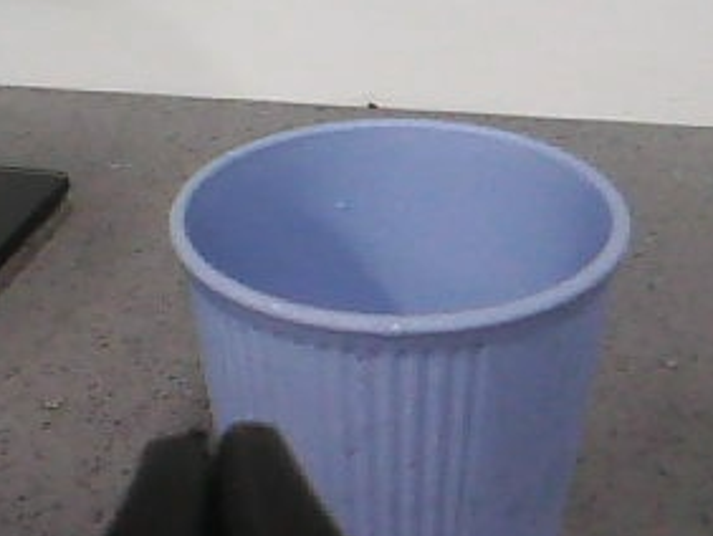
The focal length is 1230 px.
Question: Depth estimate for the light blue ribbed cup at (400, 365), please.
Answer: 19.7 cm.

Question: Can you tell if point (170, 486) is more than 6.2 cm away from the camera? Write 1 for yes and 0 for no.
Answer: 1

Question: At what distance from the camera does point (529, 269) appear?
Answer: 25.6 cm.

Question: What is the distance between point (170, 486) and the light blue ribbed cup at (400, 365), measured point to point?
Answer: 10.0 cm.

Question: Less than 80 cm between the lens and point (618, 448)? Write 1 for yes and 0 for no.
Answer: 1

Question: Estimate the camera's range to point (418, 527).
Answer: 21.9 cm.

